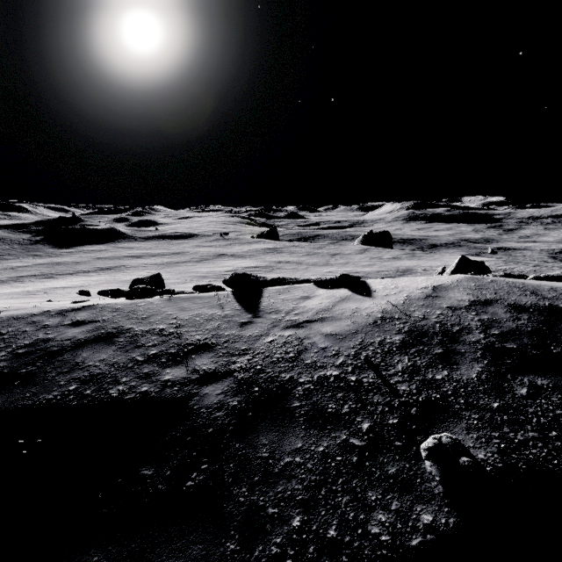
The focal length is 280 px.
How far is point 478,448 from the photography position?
3223 millimetres

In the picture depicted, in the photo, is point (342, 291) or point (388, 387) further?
point (342, 291)

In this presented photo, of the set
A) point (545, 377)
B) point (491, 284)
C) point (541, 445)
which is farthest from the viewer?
point (491, 284)

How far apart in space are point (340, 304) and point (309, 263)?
189 feet

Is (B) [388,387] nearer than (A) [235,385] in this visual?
Yes

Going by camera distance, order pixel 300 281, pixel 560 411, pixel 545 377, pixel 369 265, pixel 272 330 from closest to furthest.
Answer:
pixel 560 411
pixel 545 377
pixel 272 330
pixel 300 281
pixel 369 265

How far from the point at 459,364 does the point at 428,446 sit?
6.19 feet

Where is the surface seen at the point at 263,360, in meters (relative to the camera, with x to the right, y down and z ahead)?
(-0.31, 1.43, 5.06)

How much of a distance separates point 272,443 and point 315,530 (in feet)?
3.36

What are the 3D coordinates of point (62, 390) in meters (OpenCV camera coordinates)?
(-3.58, 1.79, 4.61)

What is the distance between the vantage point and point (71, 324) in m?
6.63

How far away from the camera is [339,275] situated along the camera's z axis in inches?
335

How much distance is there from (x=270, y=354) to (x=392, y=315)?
279 cm

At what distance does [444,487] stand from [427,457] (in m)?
0.29

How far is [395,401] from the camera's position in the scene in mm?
3941

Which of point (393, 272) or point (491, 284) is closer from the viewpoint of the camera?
point (491, 284)

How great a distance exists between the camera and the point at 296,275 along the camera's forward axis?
167 feet

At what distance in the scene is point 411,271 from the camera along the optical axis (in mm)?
53812

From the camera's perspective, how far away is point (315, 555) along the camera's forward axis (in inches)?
100

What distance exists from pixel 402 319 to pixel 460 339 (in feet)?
3.60

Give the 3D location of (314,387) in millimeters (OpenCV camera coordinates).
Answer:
(521, 1645, 4332)

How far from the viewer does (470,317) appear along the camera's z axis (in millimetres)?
5711

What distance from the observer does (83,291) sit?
1004 centimetres
